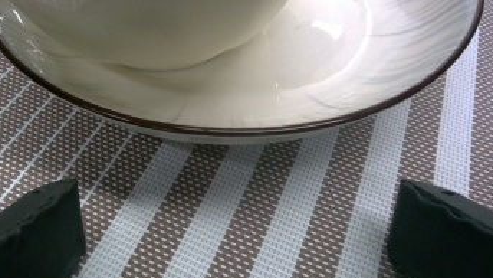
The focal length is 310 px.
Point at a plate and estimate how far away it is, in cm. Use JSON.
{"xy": [345, 55], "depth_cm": 12.2}
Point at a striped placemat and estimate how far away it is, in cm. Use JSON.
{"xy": [235, 258], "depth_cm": 9.3}
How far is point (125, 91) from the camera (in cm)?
11.2
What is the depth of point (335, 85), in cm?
11.3
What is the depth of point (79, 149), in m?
0.111
